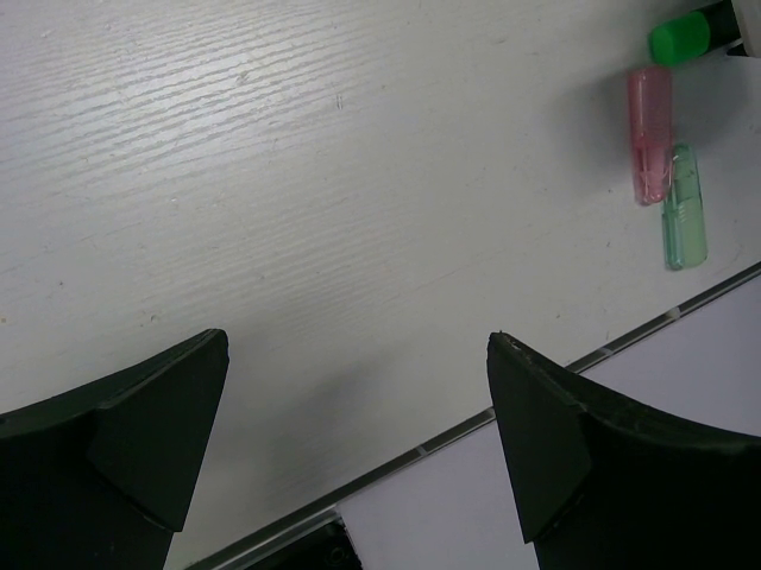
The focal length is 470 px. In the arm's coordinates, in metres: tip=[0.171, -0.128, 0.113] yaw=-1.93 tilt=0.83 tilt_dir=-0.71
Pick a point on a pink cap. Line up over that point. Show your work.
Pink cap: at (648, 83)
Going straight down, the gripper lands at: (292, 298)
Offset right in the image ≈ 0.222 m
Offset up in the image ≈ 0.128 m
Image right, in the arm's axes = (cos(yaw), sin(yaw)) = (cos(-1.93), sin(-1.93)) = (-0.352, -0.936)
Image up, in the arm's axes = (-sin(yaw), cos(yaw)) = (0.936, -0.352)
Move = offset right · image right + offset up · image up = 0.222 · (-0.352, -0.936) + 0.128 · (0.936, -0.352) = (0.042, -0.253) m
Goal = tip + move = (0.171, -0.128) + (0.042, -0.253) = (0.213, -0.381) m
Distance to move = √(0.042² + (-0.253)²) = 0.256 m
Already lined up (within 0.02 m)? 0.256 ≥ 0.02, so no
